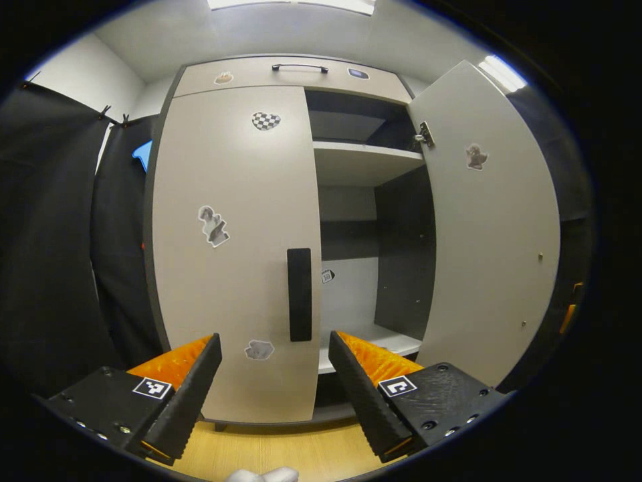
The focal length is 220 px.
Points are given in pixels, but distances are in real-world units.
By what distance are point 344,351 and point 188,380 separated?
0.094 metres

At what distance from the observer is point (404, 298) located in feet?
1.601

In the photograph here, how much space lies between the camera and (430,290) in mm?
389

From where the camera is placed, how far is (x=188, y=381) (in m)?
0.066

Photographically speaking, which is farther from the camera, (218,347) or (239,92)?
(239,92)

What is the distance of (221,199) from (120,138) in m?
0.885

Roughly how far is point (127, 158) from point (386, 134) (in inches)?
37.45

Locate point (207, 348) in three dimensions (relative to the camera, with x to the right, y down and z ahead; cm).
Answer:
(-6.8, 7.9, 10.6)

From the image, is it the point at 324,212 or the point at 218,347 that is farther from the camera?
the point at 324,212

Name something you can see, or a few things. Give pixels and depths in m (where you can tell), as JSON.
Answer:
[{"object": "dark bar handle", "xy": [299, 67]}, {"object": "shelves", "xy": [364, 161], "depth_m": 0.378}, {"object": "black vertical handle", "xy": [299, 295], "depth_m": 0.269}]

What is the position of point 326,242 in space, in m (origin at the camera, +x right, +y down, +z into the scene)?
(0.016, 0.005, 0.587)

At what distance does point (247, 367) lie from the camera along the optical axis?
275 mm

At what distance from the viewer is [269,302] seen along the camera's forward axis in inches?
11.12

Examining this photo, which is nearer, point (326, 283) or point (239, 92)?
point (239, 92)

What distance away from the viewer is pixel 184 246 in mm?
248

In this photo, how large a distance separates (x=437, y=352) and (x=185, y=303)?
45.8 centimetres

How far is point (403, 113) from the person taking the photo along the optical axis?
1.240 ft

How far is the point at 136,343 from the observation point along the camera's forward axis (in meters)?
0.544
